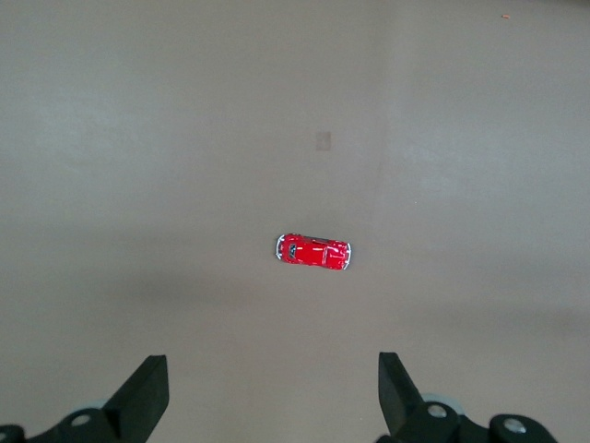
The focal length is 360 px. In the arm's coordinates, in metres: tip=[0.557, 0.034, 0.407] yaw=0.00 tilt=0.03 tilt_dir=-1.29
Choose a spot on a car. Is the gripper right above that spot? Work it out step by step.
Car: pixel (296, 249)
Spot straight below the gripper: (289, 235)
Offset right in the image ≈ 0.010 m
Offset up in the image ≈ -0.020 m
Image right, in the arm's axes = (cos(yaw), sin(yaw)) = (cos(0.00), sin(0.00)) = (1.000, 0.000)
Image up, in the arm's axes = (-sin(yaw), cos(yaw)) = (0.000, 1.000)
Move = offset right * image right + offset up * image up = 0.010 * (1.000, 0.000) + (-0.020) * (0.000, 1.000) = (0.010, -0.020) m
Target = tip + move = (0.557, 0.034) + (0.010, -0.020) = (0.567, 0.014) m
Distance to move = sqrt(0.010^2 + (-0.020)^2) = 0.022 m
Lined up (within 0.02 m)? 0.022 >= 0.02, so no
